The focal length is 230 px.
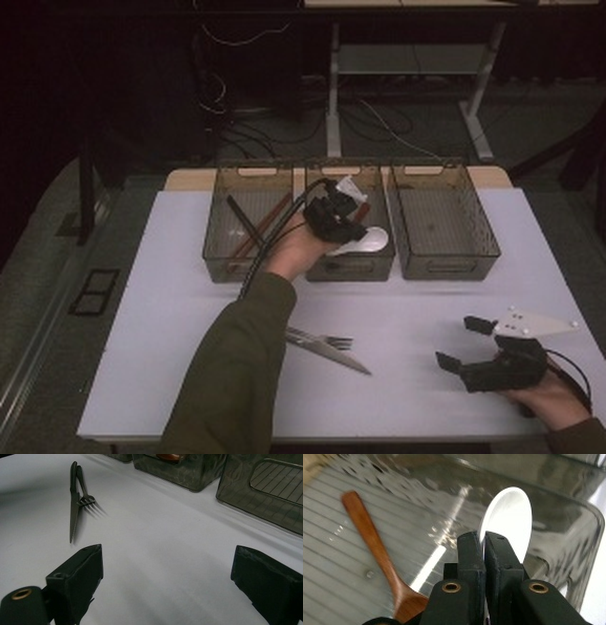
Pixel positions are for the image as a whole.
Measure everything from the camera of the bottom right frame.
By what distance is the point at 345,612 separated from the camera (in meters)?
0.172

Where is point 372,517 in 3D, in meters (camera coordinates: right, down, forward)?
(-0.074, -0.020, 0.207)

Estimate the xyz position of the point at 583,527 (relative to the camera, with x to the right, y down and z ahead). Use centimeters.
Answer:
(7.2, -0.7, 12.4)

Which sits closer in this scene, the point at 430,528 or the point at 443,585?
the point at 443,585

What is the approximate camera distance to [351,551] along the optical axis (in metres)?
0.193

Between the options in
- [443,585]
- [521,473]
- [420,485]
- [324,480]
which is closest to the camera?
[443,585]

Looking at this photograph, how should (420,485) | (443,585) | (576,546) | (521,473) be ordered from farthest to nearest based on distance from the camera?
(420,485)
(521,473)
(576,546)
(443,585)

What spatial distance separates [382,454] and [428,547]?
0.264 feet

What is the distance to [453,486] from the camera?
162mm

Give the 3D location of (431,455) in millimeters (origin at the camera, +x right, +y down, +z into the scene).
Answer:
(-15, -53, 144)

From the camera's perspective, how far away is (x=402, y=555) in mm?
190

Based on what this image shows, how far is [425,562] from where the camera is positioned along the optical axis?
0.612 ft

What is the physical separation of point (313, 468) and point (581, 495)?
246mm

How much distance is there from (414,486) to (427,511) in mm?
27

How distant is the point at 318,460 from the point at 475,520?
0.573 feet

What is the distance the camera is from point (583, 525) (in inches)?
4.88

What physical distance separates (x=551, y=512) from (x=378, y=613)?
0.459 feet

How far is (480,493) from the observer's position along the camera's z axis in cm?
15.3

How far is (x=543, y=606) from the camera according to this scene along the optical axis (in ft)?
0.202

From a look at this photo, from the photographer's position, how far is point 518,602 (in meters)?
0.070

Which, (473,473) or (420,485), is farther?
(420,485)

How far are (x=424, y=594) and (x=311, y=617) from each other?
8.4 centimetres
